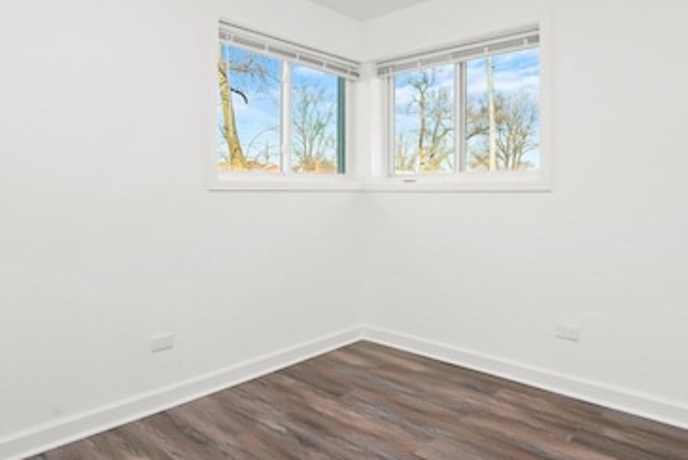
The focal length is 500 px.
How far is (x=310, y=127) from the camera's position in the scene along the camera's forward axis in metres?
3.68

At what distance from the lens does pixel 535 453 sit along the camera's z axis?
226 centimetres

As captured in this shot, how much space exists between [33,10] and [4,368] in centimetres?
154

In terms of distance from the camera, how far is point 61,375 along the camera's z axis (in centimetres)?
236

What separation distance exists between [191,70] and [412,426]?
86.1 inches

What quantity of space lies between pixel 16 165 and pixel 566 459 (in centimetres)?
266

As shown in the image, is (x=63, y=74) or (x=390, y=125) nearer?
(x=63, y=74)

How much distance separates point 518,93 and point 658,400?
189 centimetres

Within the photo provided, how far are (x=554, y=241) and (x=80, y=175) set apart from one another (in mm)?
2514

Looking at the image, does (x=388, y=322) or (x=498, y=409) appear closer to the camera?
(x=498, y=409)

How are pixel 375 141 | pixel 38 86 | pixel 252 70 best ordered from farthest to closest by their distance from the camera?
pixel 375 141
pixel 252 70
pixel 38 86

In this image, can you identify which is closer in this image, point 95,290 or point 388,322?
point 95,290

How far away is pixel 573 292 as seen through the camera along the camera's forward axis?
111 inches

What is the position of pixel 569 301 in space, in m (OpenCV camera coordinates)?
(1.26, 0.39, 2.84)

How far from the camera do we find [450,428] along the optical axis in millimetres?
2494

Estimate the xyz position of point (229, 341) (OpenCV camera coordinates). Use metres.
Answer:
(-0.67, 0.64, 3.04)

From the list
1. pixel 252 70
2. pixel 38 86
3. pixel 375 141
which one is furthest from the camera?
pixel 375 141

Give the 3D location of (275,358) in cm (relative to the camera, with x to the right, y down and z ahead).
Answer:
(-44, 80, 327)

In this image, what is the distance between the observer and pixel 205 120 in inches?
110

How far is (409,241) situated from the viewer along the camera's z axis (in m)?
3.60

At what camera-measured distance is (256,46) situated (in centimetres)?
317

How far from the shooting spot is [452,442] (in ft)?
7.77

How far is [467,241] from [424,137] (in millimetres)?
909
